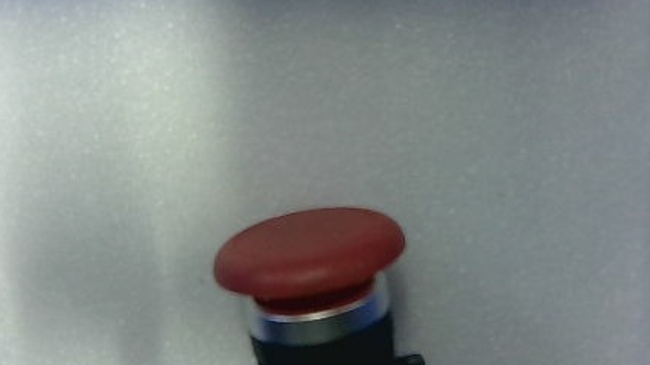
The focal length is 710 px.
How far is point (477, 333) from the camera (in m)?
0.164
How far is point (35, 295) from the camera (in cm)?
16.1
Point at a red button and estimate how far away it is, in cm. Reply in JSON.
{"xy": [305, 256], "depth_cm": 13.5}
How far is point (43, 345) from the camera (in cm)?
16.2
